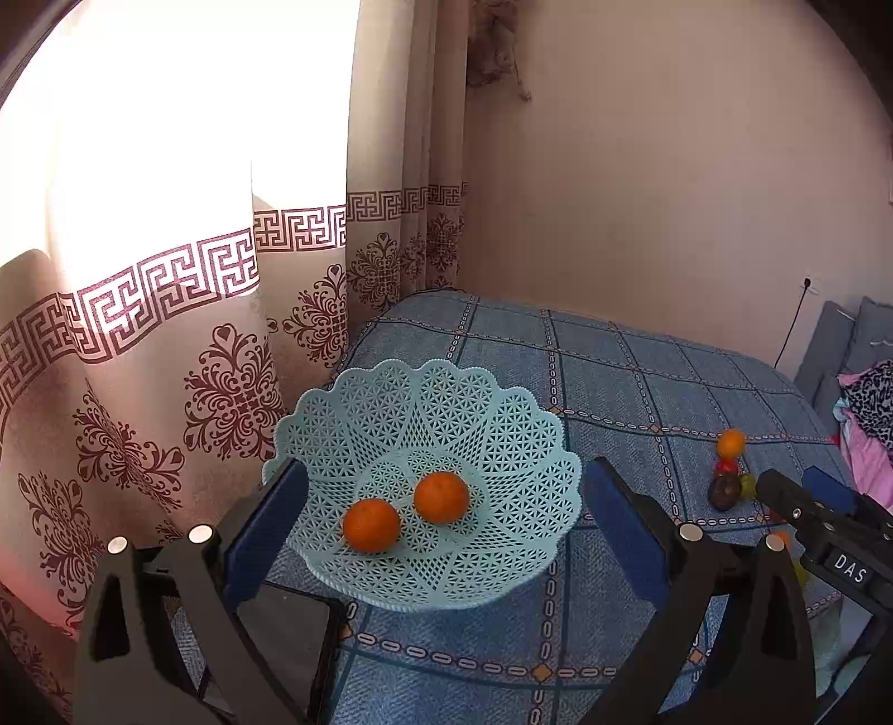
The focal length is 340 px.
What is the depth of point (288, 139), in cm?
27.8
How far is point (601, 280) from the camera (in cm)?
109.0
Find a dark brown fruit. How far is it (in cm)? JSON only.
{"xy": [724, 492], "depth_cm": 23.2}
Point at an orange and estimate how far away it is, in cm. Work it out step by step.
Position in the image: (441, 494)
Opposite edges: (413, 497), (469, 497)
Size in the image = 469 - 413 = 56 px
Actual size ≈ 3.7 cm
Distance from the camera = focal length * actual size / size in the image = 340 * 3.7 / 56 = 22.5 cm
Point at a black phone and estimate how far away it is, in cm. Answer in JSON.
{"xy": [293, 628], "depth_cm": 14.8}
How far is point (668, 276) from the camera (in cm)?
100.9
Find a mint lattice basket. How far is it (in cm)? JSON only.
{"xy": [392, 424], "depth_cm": 29.8}
